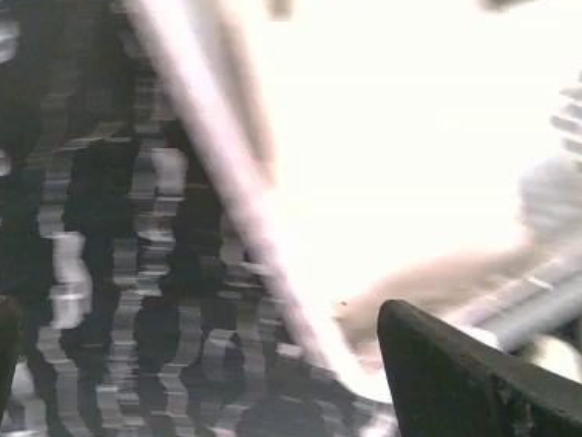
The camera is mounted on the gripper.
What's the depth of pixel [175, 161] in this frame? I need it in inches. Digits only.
13.4
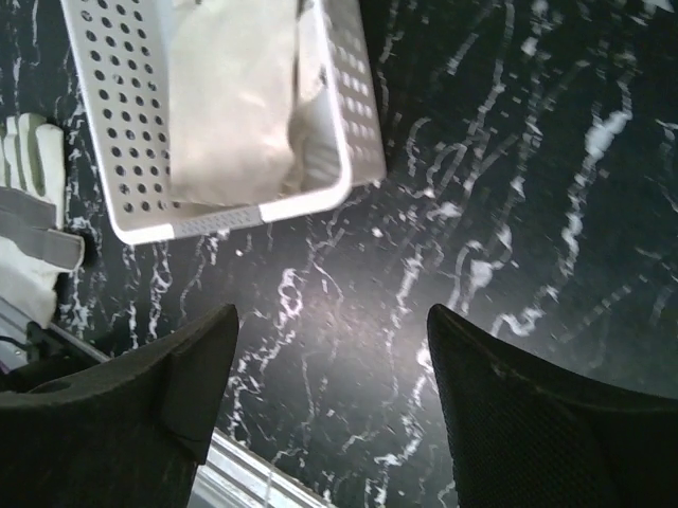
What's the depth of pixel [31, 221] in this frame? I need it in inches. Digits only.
20.0
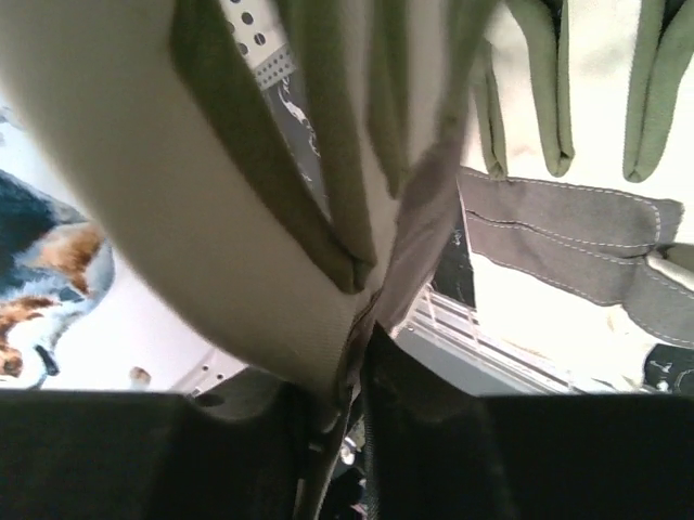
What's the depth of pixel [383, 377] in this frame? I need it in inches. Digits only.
3.4
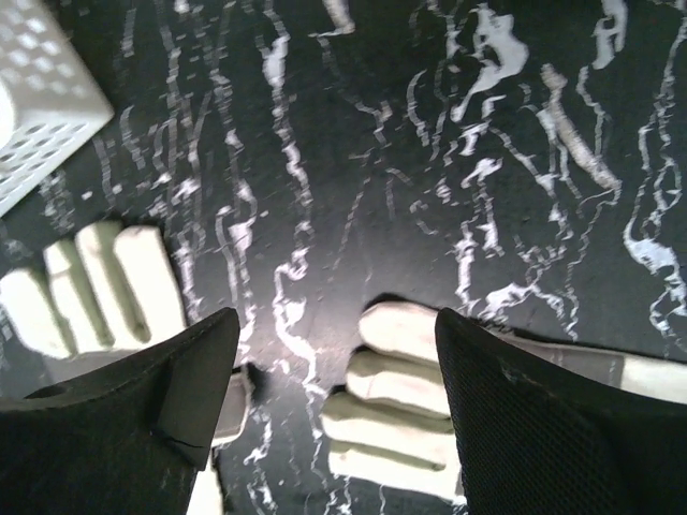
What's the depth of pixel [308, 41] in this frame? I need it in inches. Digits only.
9.5
